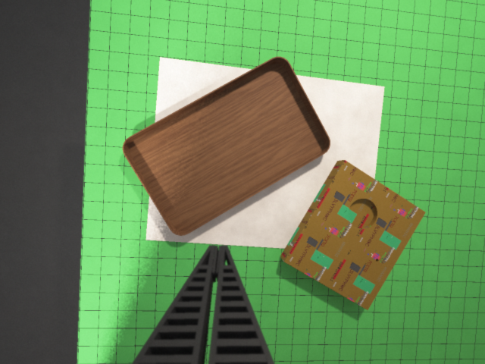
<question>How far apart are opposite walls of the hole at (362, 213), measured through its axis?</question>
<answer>1.9 inches</answer>
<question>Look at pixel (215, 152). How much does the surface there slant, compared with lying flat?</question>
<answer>0 degrees</answer>
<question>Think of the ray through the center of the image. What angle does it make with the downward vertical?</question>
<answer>5 degrees</answer>
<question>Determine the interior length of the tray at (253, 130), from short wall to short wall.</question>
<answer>10.9 inches</answer>
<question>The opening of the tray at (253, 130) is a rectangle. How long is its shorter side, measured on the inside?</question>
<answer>6.3 inches</answer>
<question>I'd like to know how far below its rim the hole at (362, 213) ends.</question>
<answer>0.3 inches</answer>
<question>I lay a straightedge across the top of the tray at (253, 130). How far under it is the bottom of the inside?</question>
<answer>0.7 inches</answer>
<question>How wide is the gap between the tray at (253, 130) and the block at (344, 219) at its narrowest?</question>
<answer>1.2 inches</answer>
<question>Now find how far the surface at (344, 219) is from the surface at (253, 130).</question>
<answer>7.8 inches</answer>
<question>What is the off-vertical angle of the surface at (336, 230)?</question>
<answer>90 degrees</answer>
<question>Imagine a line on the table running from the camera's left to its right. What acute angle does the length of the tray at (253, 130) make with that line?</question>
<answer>30 degrees</answer>
